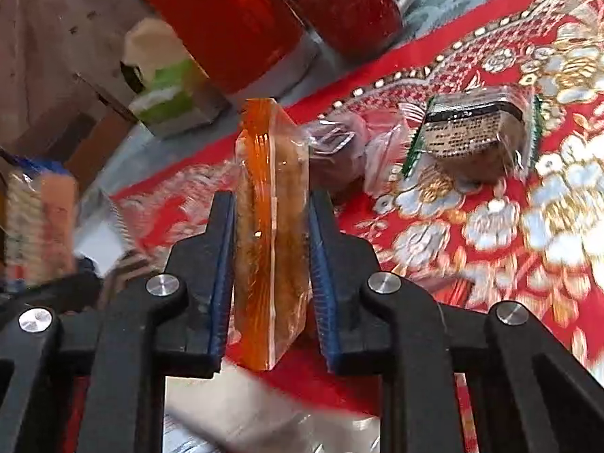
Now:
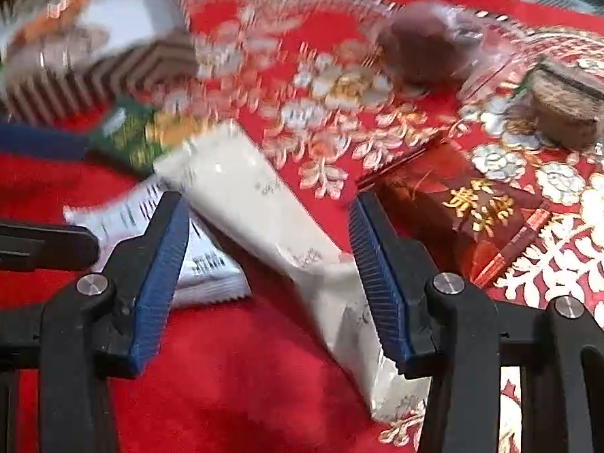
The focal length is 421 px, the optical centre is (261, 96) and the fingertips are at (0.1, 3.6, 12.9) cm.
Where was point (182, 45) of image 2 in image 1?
[136, 264]
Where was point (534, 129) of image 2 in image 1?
[451, 182]
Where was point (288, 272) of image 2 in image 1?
out of view
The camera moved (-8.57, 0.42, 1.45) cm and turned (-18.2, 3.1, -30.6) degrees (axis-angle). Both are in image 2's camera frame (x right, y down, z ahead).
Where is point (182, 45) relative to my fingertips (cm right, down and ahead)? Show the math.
In image 1: (136, 264)
Lens distortion: too large to triangulate
Estimated depth ≈ 28.1 cm
Right of the camera = (x − centre x) × depth ÷ focal length = (182 − 261) × 28.1 ÷ 421 = -5.3 cm
Down from the camera = (y − centre y) × depth ÷ focal length = (45 − 96) × 28.1 ÷ 421 = -3.4 cm
From the fingertips = (right, down, depth) − fingertips = (-5.3, -3.4, 28.1) − (0.1, 3.6, 12.9) = (-5.4, -7.0, 15.2) cm
If I closed now, would that point be between the fingertips? no
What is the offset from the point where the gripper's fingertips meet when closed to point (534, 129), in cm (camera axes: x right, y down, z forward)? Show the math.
In image 1: (451, 182)
Lens distortion: too large to triangulate
Estimated depth ≈ 20.2 cm
Right of the camera ≈ 15.5 cm
Down from the camera ≈ 1.8 cm
From the fingertips = (right, down, depth) − fingertips = (15.5, 1.8, 20.2) − (0.1, 3.6, 12.9) = (15.4, -1.8, 7.3) cm
If I closed now, would that point be between the fingertips? no
